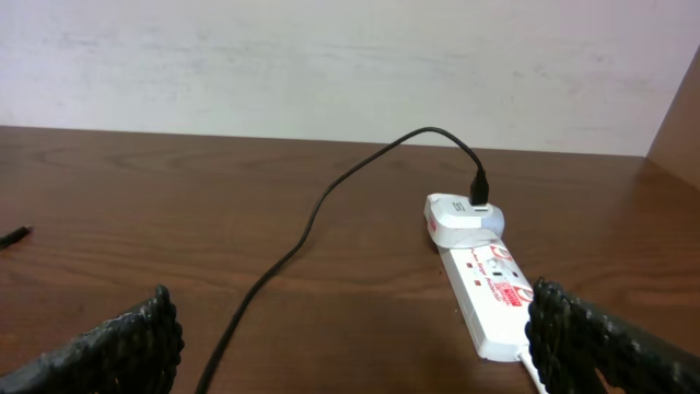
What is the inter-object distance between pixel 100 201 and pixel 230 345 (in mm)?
288

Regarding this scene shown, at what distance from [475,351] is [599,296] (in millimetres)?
153

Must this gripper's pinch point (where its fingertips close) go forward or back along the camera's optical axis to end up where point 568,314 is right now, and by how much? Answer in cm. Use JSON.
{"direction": "back", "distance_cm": 1.7}

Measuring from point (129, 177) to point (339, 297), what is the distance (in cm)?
35.7

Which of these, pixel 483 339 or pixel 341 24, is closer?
pixel 483 339

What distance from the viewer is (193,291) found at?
0.316 meters

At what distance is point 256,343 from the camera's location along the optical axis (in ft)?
0.901

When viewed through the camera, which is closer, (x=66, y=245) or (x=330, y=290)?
(x=330, y=290)

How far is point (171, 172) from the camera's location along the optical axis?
50.6cm

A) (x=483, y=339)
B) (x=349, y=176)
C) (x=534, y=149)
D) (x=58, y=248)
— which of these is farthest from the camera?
(x=534, y=149)

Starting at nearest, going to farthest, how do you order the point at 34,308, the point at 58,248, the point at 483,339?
the point at 483,339
the point at 34,308
the point at 58,248

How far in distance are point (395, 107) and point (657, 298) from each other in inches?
16.32

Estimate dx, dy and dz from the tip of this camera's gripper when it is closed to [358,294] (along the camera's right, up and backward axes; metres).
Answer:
(0.011, -0.055, -0.227)

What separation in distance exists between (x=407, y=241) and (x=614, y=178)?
39.3 cm

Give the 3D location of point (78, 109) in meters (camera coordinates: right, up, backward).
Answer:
(-0.450, 0.143, -0.589)

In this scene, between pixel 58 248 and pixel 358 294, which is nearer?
pixel 358 294

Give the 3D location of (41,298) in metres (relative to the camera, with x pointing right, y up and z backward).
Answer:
(-0.265, -0.089, -0.304)

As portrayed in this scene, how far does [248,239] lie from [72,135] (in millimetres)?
453

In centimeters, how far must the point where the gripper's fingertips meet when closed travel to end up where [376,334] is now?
20.8

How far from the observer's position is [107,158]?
21.09 inches

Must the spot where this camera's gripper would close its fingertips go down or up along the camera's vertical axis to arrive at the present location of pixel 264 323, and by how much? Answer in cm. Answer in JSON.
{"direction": "down", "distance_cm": 7.0}

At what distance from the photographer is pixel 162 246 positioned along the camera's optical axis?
367 mm

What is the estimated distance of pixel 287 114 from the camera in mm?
596

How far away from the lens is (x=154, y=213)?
1.367 feet

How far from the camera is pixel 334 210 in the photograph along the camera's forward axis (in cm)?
43.7

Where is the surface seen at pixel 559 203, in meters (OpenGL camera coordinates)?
(0.287, -0.010, -0.476)

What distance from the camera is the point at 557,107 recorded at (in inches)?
23.22
